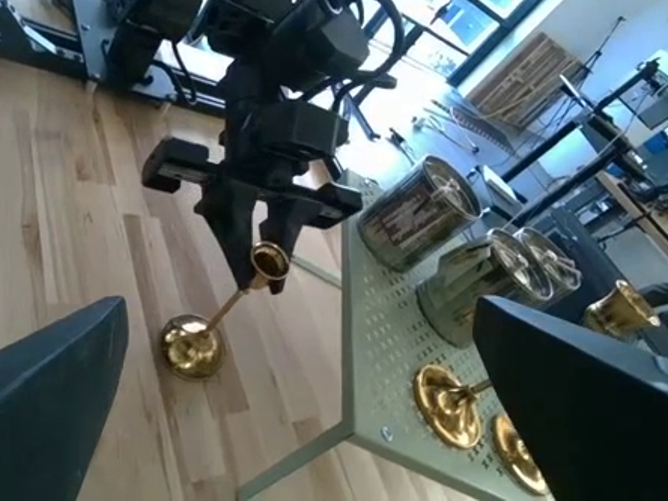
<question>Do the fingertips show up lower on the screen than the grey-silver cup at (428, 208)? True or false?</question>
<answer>true</answer>
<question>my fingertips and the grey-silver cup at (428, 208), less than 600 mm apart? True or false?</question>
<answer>true</answer>
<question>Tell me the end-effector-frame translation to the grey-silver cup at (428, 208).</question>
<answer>right 132 mm, down 77 mm, forward 313 mm</answer>
